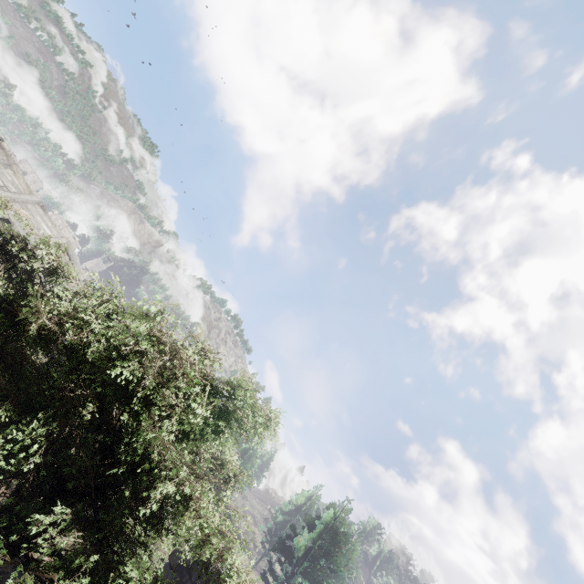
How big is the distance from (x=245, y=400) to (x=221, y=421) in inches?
41.9

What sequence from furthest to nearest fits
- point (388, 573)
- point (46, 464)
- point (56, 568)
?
point (388, 573)
point (46, 464)
point (56, 568)

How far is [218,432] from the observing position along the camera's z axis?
21.7ft

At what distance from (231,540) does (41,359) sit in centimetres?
3634

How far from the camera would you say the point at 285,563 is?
21.5m

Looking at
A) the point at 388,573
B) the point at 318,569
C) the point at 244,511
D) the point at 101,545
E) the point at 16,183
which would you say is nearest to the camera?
the point at 101,545

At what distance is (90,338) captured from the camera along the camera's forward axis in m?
6.49

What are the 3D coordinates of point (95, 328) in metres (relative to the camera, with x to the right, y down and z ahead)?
(-4.42, 0.81, 6.56)

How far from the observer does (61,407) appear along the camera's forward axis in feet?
17.8

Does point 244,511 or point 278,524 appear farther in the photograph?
point 244,511

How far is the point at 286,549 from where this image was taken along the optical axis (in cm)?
2227

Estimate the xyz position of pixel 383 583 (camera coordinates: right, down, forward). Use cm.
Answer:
(2271, 7220, 7231)

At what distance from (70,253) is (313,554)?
26.3 metres

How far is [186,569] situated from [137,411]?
773 cm

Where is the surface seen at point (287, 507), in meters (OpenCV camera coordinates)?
(-0.52, 27.32, 36.97)

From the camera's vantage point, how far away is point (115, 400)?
5.36 metres

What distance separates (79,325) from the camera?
617 centimetres

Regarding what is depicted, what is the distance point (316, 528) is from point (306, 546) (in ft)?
4.05

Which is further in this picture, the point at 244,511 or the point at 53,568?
the point at 244,511

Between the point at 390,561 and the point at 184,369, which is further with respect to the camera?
the point at 390,561

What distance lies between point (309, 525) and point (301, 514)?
1765cm

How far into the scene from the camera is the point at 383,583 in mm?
72312

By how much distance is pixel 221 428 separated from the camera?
689 cm
